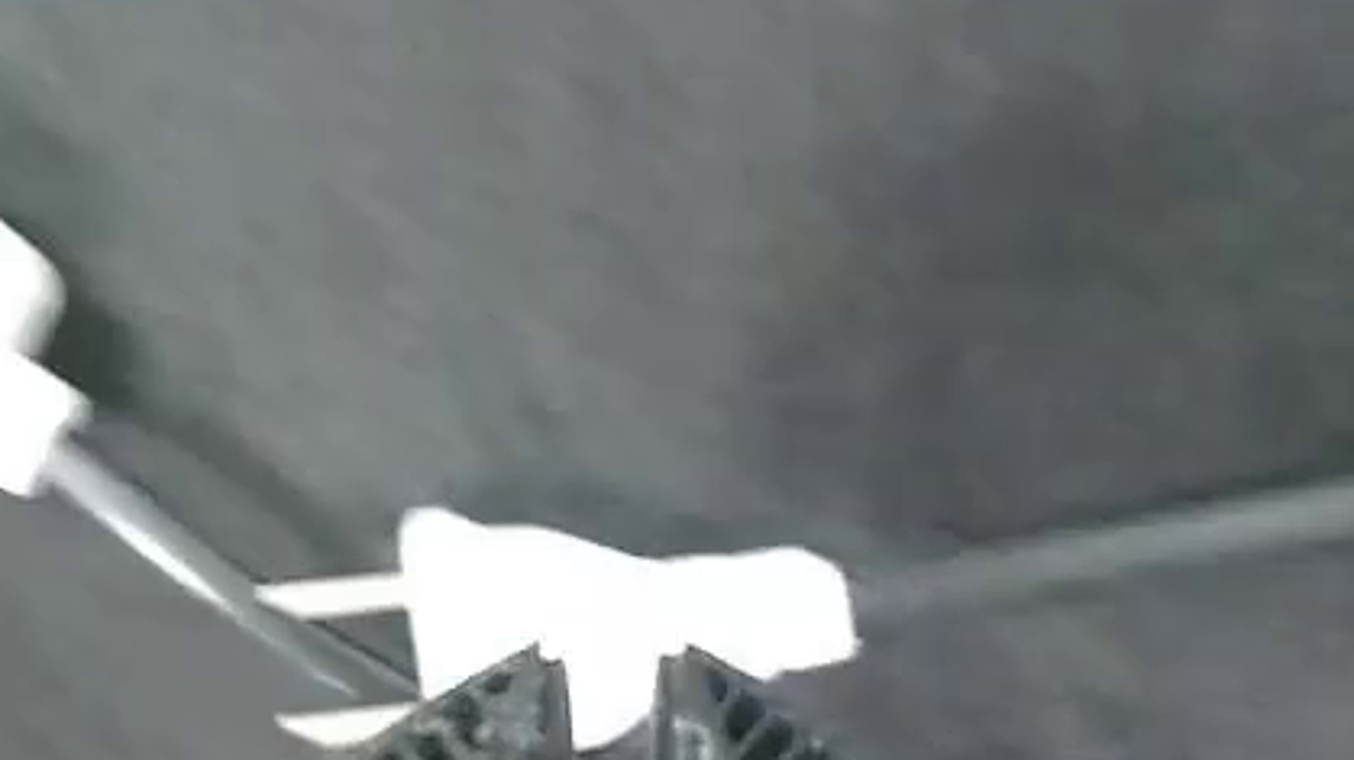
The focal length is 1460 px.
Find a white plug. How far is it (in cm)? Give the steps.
Position in the image: (483, 593)
Opposite edges: (265, 602), (827, 663)
Size in pixels = √((827 − 265)² + (663 − 602)²) = 565 px
Physical size ≈ 5.9 cm
Distance from the camera = focal length × physical size ÷ size in pixels = 1460 × 5.9 ÷ 565 = 15.2 cm
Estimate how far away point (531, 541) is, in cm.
14.7
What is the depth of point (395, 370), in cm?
14.4
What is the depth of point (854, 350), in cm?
13.7
